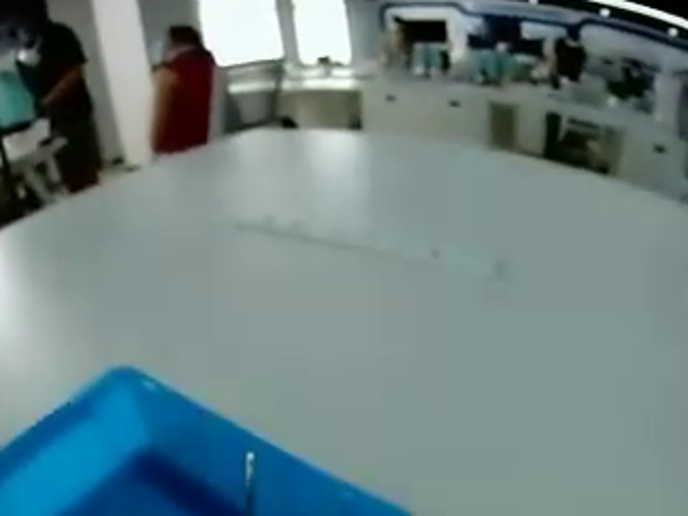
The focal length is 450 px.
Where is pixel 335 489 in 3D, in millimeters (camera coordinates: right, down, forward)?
(-1, 79, 143)

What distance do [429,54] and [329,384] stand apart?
535.1cm

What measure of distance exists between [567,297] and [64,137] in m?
2.46

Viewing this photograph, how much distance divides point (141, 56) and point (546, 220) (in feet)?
12.41

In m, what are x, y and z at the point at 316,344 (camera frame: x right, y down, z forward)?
(-0.019, 0.060, 0.309)

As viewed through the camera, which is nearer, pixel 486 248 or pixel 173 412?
pixel 173 412

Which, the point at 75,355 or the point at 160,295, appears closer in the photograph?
the point at 75,355

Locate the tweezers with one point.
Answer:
[246,491]

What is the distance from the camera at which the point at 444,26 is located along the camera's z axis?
4.69 metres

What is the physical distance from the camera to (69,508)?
0.557 ft

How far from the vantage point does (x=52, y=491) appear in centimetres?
16.4

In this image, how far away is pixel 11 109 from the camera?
1.42 meters

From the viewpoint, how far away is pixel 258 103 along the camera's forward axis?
5.771 ft

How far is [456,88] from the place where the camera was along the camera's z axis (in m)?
2.48

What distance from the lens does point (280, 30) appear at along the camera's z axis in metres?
4.96

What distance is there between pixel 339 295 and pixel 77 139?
7.773 feet

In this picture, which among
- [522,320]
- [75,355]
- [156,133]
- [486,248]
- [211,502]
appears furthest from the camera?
[156,133]

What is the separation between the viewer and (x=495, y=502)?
0.19 m

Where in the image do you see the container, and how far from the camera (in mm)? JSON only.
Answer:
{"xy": [137, 506], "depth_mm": 178}
